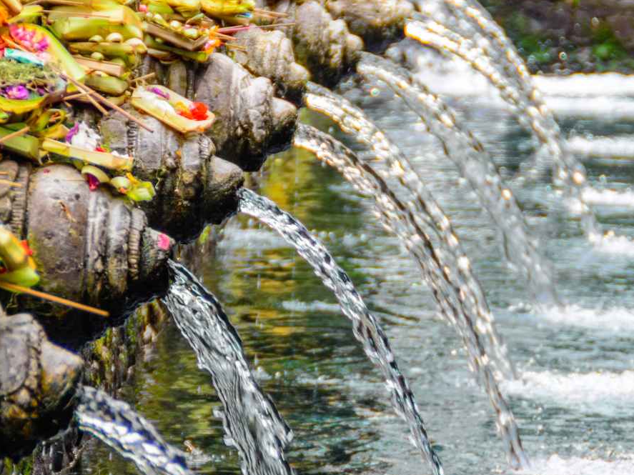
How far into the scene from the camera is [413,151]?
11.8 m

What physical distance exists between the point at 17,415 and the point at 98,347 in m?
2.75

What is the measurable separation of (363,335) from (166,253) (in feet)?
7.30

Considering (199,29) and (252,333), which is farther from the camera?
(252,333)

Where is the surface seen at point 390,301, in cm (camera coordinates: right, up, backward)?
(31, -27, -698)

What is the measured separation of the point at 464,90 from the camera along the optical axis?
16324mm

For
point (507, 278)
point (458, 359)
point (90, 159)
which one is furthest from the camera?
point (507, 278)

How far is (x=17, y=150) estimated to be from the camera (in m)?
2.68

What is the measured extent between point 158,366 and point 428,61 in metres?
12.1

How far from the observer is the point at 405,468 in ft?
15.5

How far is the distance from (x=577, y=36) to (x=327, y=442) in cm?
1506

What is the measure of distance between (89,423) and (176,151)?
2.20ft

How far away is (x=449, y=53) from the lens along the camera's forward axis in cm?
869

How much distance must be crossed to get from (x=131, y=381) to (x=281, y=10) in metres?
1.37

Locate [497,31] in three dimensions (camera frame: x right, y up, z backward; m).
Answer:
(1.11, 1.28, -10.26)

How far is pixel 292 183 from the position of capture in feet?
31.5

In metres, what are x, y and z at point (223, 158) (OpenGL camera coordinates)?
(-0.22, 0.19, -3.92)

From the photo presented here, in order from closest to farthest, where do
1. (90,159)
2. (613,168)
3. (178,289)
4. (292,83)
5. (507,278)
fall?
(90,159), (178,289), (292,83), (507,278), (613,168)

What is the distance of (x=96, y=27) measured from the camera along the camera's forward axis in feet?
10.1

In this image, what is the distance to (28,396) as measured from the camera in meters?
2.12

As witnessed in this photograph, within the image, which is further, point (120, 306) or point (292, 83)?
point (292, 83)

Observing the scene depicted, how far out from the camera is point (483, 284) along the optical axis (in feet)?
24.5

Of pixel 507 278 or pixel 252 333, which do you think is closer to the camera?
pixel 252 333
